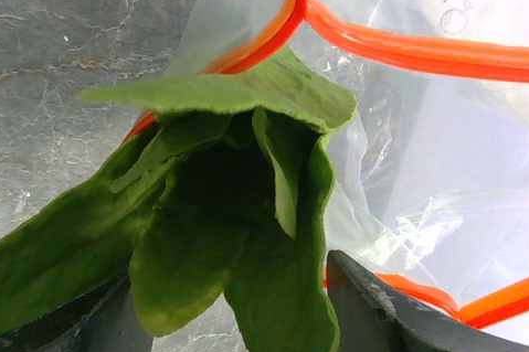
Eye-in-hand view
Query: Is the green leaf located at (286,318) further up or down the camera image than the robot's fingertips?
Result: down
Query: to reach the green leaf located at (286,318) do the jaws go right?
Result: yes
